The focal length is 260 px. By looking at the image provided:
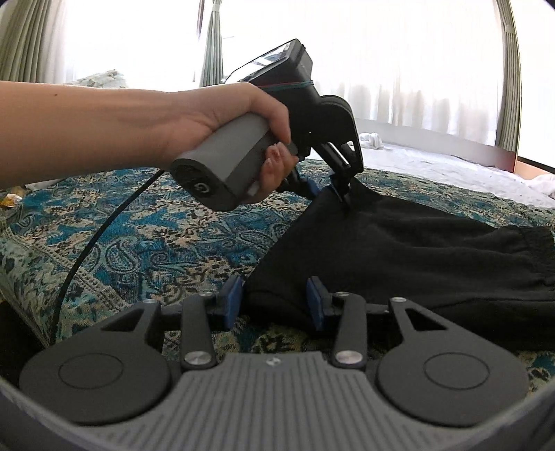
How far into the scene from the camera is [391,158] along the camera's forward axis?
0.89 metres

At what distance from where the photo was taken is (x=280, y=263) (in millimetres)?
170

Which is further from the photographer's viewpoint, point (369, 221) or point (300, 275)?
point (369, 221)

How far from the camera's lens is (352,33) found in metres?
1.31

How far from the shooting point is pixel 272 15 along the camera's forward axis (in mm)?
1415

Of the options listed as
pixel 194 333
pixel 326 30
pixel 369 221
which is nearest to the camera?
pixel 194 333

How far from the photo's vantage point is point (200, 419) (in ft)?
0.12

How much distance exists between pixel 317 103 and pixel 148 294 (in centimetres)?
20.2

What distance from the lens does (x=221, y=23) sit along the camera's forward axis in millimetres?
1525

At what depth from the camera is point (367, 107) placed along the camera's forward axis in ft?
4.84

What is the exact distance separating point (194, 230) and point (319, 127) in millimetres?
155

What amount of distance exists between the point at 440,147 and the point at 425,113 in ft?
0.79

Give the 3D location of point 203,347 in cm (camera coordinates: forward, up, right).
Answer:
(6.1, -3.3, -1.9)

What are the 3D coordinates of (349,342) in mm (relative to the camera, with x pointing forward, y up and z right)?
(63, -33, 20)

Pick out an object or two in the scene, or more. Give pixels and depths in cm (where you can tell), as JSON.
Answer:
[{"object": "black cable", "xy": [86, 250]}, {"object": "teal paisley bedspread", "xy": [155, 236], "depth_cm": 23.0}]

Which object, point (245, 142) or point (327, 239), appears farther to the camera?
point (327, 239)

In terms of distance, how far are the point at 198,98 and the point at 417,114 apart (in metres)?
1.68

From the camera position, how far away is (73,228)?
227 millimetres
